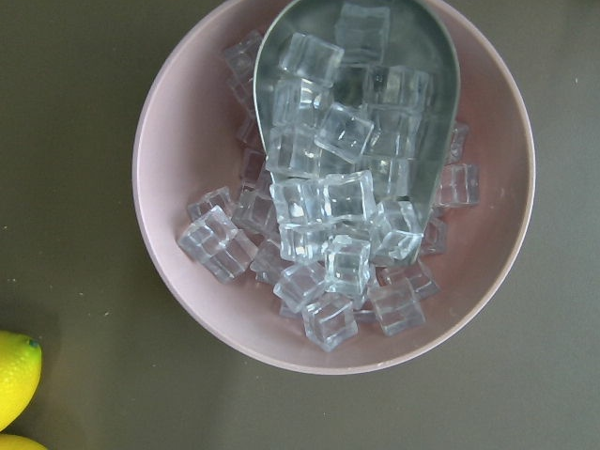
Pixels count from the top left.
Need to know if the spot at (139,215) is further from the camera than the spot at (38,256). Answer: No.
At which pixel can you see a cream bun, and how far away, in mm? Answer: This photo doesn't show any cream bun.
